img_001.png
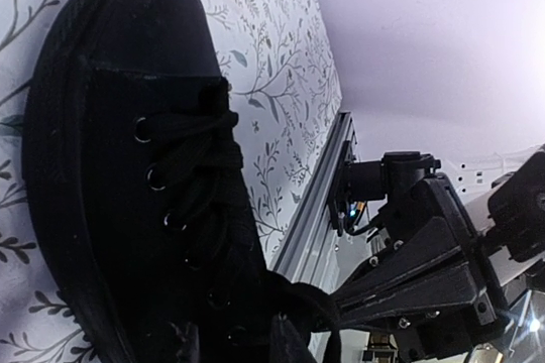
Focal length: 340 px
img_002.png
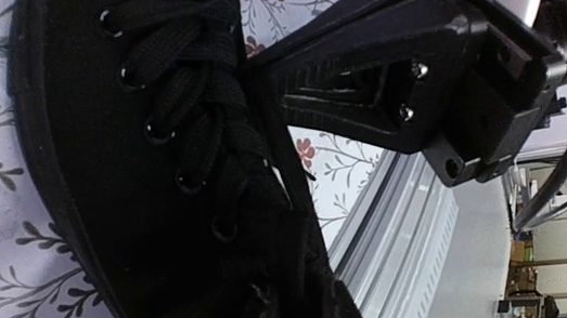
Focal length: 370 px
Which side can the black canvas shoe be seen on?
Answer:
left
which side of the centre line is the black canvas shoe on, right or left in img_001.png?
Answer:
left
